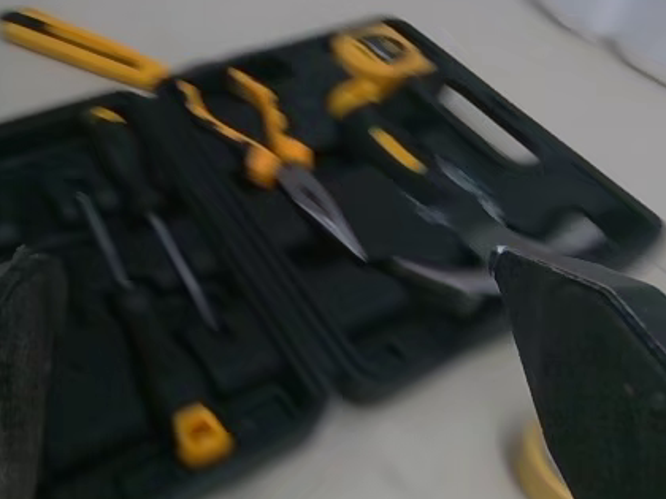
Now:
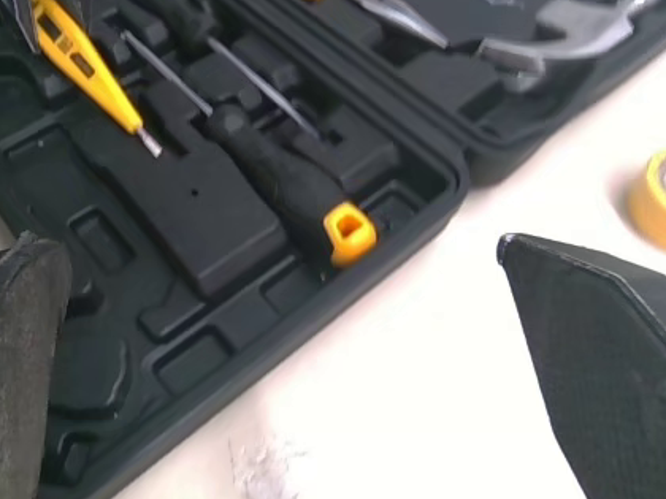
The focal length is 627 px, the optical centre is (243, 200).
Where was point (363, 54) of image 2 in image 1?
[276, 255]
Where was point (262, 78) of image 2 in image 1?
[184, 260]
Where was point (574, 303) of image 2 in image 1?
on the gripper
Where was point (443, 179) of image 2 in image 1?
[311, 397]
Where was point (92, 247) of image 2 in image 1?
out of view
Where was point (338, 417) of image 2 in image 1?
out of view
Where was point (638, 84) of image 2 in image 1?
hidden
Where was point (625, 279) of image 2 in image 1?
on the gripper
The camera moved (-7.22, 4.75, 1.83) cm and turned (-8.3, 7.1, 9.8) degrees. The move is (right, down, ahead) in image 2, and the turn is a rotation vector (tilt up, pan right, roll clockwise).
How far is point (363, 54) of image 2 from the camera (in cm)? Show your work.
In image 1: (276, 255)
Lens distortion: small
With the camera's turn undone = (276, 255) rotated by (8.3, -7.1, -9.8) degrees = (200, 165)
Disparity in x = 200 − 363 = -163 px
Pixels from centre = 200 − 243 = -43 px
Depth = (focal length × move right − pixels from centre × move ahead) / disparity = (627 × (-7.22) − (-43) × 1.83) / (-163) = (-4526.94 − (-78.69)) / (-163) = -4448.25 / (-163) = 27.3 cm
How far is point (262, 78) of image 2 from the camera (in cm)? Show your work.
In image 1: (184, 260)
Lens distortion: small
With the camera's turn undone = (184, 260) rotated by (8.3, -7.1, -9.8) degrees = (109, 186)
Disparity in x = 109 − 262 = -153 px
Pixels from centre = 109 − 243 = -134 px
Depth = (focal length × move right − pixels from centre × move ahead) / disparity = (627 × (-7.22) − (-134) × 1.83) / (-153) = (-4526.94 − (-245.22)) / (-153) = -4281.72 / (-153) = 28.0 cm
